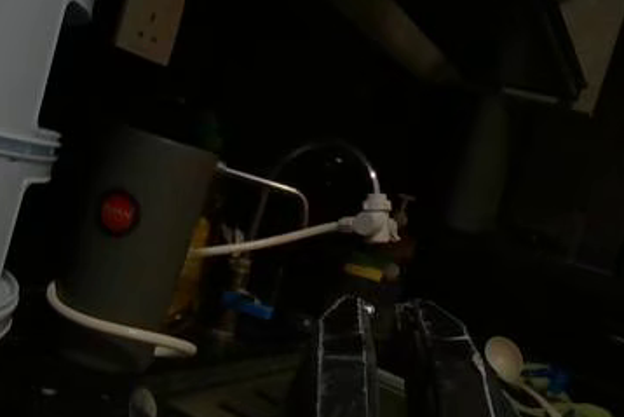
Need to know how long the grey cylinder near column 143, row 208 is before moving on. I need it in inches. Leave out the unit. 7.1
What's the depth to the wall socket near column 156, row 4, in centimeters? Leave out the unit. 80.7
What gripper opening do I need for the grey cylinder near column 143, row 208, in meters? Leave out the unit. 0.107
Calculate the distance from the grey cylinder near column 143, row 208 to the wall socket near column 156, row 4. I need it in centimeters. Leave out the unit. 26.9
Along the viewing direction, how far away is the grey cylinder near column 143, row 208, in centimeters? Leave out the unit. 67.8
